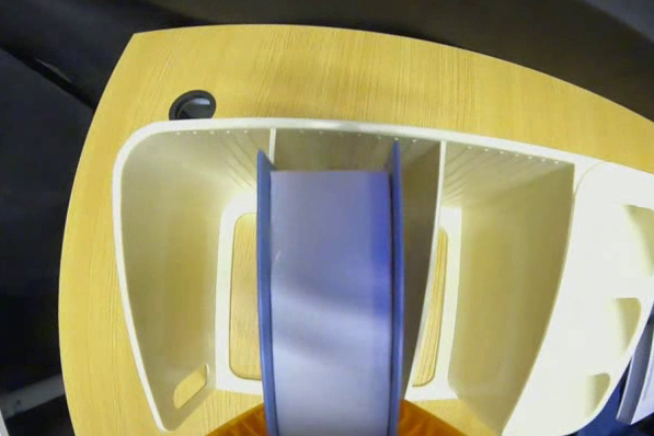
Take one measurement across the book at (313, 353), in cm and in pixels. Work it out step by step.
Physical size ≈ 3.9 cm
Edge pixels: (261, 353), (401, 353)
Size in pixels = 401 - 261 = 140 px
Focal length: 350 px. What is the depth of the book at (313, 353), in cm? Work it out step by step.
Depth = focal length × physical size / size in pixels = 350 × 3.9 / 140 = 9.8 cm
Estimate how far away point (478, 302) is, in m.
0.274
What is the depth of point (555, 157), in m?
0.141
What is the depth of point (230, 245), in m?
0.302
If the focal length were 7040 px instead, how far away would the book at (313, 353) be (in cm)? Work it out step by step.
Depth = focal length × physical size / size in pixels = 7040 × 3.9 / 140 = 196.1 cm
